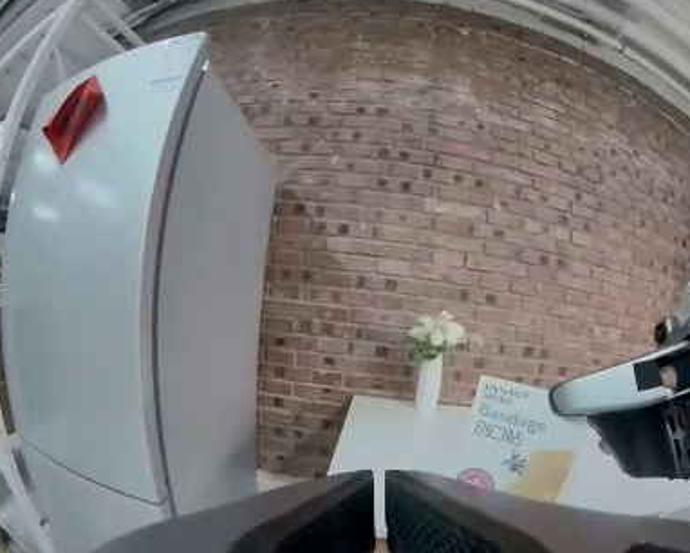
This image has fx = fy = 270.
Operator: I'm wondering how far the box located at (506, 431) is from the spot at pixel (349, 398).
[A] 844 millimeters [B] 1300 millimeters
Robot: A
Operator: I'm wondering how far the spot at pixel (620, 378) is from the spot at pixel (606, 483).
[A] 664 millimeters [B] 388 millimeters [C] 133 millimeters [D] 227 millimeters
Robot: A
Operator: I'm wondering how far the spot at pixel (215, 300) is from the spot at pixel (606, 163).
[A] 961 millimeters [B] 1598 millimeters [C] 2659 millimeters
Robot: B
